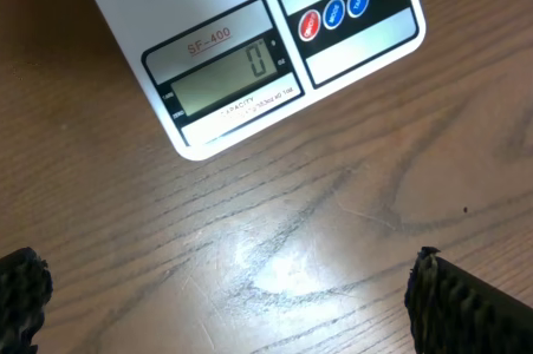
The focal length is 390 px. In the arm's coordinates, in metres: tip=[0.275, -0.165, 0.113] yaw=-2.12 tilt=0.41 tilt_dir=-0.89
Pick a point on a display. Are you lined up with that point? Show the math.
Display: pixel (245, 66)
Going straight down, the gripper lands at: (199, 187)
Error right in the picture ≈ 0.021 m
Error up in the picture ≈ 0.066 m
Picture right, in the arm's axes = (cos(yaw), sin(yaw)) = (cos(-2.12), sin(-2.12)) = (-0.522, -0.853)
Picture up, in the arm's axes = (-sin(yaw), cos(yaw)) = (0.853, -0.522)
Move = error right × picture right + error up × picture up = 0.021 × (-0.522, -0.853) + 0.066 × (0.853, -0.522) = (0.045, -0.052) m
New position = tip + move = (0.275, -0.165) + (0.045, -0.052) = (0.320, -0.217) m
Distance to move = √(0.045² + (-0.052)²) = 0.069 m
Lined up (within 0.02 m)? 0.069 ≥ 0.02, so no
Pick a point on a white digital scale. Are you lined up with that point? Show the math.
White digital scale: pixel (258, 15)
Going straight down, the gripper lands at: (199, 187)
Error right in the picture ≈ 0.026 m
Error up in the picture ≈ 0.090 m
Picture right, in the arm's axes = (cos(yaw), sin(yaw)) = (cos(-2.12), sin(-2.12)) = (-0.522, -0.853)
Picture up, in the arm's axes = (-sin(yaw), cos(yaw)) = (0.853, -0.522)
Move = error right × picture right + error up × picture up = 0.026 × (-0.522, -0.853) + 0.090 × (0.853, -0.522) = (0.063, -0.069) m
New position = tip + move = (0.275, -0.165) + (0.063, -0.069) = (0.338, -0.234) m
Distance to move = √(0.063² + (-0.069)²) = 0.093 m
Lined up (within 0.02 m)? 0.093 ≥ 0.02, so no
